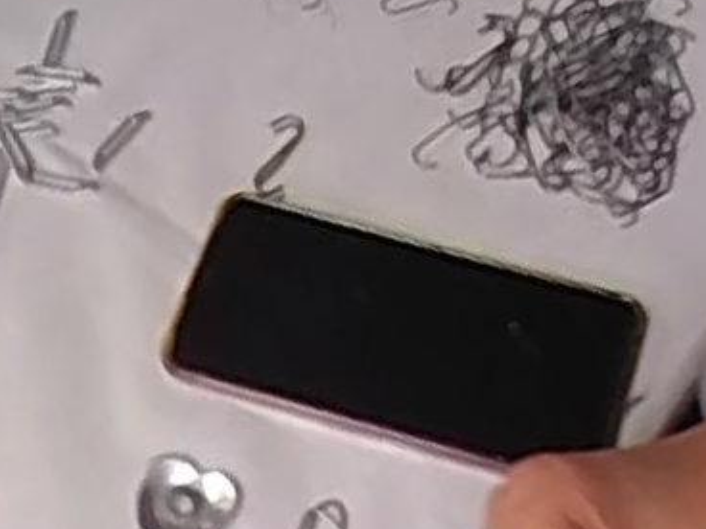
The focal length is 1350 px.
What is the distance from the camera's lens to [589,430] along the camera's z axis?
1.590ft

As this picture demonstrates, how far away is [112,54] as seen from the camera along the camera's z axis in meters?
0.562

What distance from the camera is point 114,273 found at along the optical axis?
0.524m

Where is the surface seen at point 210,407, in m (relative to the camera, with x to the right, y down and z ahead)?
(-0.052, 0.052, 0.495)

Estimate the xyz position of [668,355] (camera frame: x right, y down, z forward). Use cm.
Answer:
(11.6, 3.3, 49.4)

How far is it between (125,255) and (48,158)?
54 mm

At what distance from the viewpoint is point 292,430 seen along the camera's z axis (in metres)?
0.491

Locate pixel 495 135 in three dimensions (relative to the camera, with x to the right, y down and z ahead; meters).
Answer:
(0.057, -0.051, 0.538)

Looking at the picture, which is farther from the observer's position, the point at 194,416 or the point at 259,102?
the point at 259,102

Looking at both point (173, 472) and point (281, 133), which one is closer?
point (173, 472)

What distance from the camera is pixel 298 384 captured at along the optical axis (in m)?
0.495

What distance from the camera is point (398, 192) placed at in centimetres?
53.2

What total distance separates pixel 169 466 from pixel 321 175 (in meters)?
0.131

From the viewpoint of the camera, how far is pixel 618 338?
493mm

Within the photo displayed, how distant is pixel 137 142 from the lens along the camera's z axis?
0.547m

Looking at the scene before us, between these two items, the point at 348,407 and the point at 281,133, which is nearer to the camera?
the point at 348,407

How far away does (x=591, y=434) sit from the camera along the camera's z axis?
484mm

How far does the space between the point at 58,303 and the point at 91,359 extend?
28 millimetres

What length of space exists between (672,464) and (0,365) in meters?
0.281

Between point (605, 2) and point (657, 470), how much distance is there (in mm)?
278

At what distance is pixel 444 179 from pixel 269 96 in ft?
0.259
